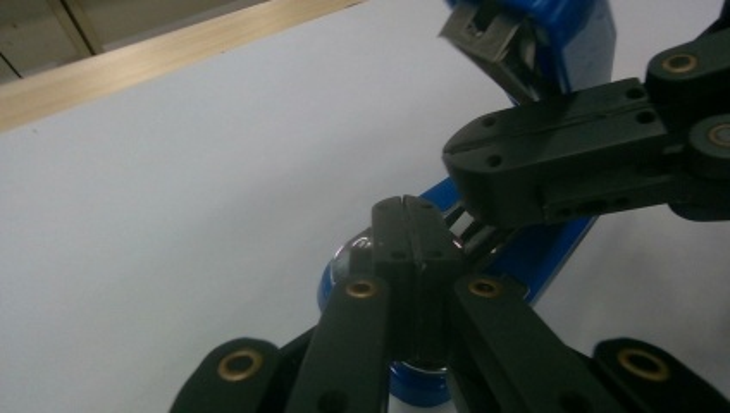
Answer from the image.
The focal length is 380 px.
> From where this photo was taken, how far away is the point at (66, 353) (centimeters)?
11.8cm
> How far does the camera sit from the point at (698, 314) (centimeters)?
12.8cm
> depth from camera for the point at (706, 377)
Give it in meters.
0.115m
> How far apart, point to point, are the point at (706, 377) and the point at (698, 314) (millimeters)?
23mm
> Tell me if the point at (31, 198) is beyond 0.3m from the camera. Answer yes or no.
no
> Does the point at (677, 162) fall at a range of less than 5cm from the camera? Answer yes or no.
no
